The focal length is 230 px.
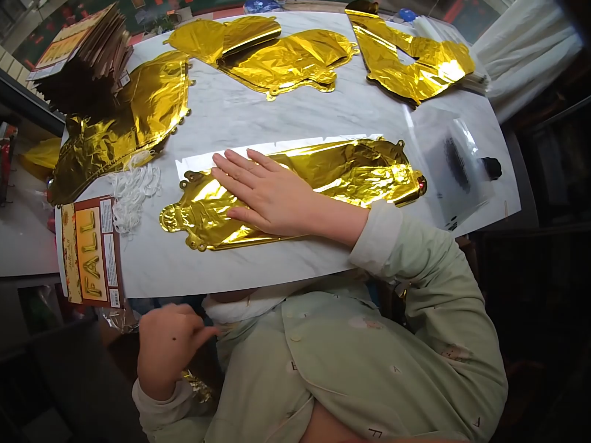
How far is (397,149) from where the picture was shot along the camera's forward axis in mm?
367

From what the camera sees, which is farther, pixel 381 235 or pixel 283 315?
pixel 283 315

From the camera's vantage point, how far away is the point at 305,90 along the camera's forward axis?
0.363m

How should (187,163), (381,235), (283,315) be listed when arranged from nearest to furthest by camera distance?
(381,235) → (187,163) → (283,315)

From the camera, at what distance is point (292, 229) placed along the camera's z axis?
1.008 ft

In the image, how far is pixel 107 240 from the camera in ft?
0.938

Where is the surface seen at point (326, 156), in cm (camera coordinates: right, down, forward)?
(4.9, -10.2, 34.6)

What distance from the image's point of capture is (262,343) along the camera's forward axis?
308 millimetres

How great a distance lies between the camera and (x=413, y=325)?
33.0cm

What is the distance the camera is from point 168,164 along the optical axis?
1.061 ft

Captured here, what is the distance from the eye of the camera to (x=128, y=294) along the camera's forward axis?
301 millimetres

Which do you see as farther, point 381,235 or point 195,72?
point 195,72

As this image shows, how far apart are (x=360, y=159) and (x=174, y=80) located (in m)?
0.386

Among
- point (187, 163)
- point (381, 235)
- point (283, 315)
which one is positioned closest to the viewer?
point (381, 235)

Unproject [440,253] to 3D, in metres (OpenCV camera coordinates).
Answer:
(0.210, 0.047, 0.277)

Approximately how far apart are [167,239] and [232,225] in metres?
0.109

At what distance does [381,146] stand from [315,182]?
0.142 metres

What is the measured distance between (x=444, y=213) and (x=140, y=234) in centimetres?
55.6

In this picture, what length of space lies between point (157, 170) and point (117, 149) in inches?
4.67

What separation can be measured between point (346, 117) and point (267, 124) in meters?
0.140

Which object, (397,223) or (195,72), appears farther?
(195,72)

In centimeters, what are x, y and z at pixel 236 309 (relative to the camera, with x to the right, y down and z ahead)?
(-11.9, 18.1, 43.1)

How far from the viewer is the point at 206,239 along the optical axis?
321 mm
